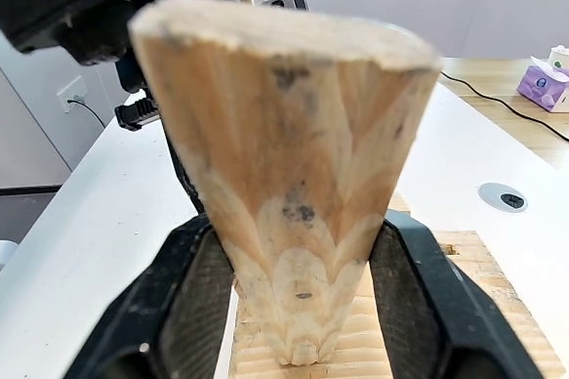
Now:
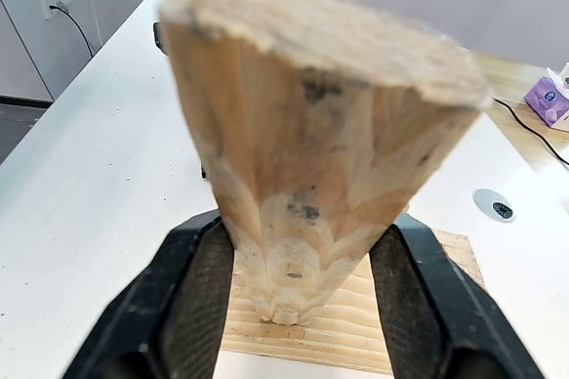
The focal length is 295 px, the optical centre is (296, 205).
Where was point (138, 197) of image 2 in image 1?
[146, 249]
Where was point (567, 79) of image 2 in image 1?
[556, 63]
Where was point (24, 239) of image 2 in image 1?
[44, 304]
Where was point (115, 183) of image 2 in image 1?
[125, 239]
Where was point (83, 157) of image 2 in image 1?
[96, 221]
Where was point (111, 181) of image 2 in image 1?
[121, 238]
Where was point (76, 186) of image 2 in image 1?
[90, 247]
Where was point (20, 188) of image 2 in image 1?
[41, 257]
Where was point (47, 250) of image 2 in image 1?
[64, 311]
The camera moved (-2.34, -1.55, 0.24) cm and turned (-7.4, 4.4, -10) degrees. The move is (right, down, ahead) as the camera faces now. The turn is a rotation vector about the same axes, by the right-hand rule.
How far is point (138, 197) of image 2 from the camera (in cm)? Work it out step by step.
In image 1: (146, 249)
Lens distortion: small
Without the rotation = (146, 249) rotated by (7.4, -4.4, 10) degrees = (115, 182)
Parallax in x = 115 − 138 = -23 px
Pixels from centre = 115 − 296 = -181 px
Depth = (focal length × move right − pixels from centre × move ahead) / parallax = (295 × (-2.34) − (-181) × 0.24) / (-23) = (-690.3 − (-43.44)) / (-23) = -646.86 / (-23) = 28.1 cm
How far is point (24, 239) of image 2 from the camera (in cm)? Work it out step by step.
In image 1: (44, 304)
Lens distortion: small
Without the rotation = (44, 304) rotated by (7.4, -4.4, 10) degrees = (-2, 220)
Parallax in x = -2 − 24 = -26 px
Pixels from centre = -2 − 296 = -298 px
Depth = (focal length × move right − pixels from centre × move ahead) / parallax = (295 × (-2.34) − (-298) × 0.24) / (-26) = (-690.3 − (-71.52)) / (-26) = -618.78 / (-26) = 23.8 cm
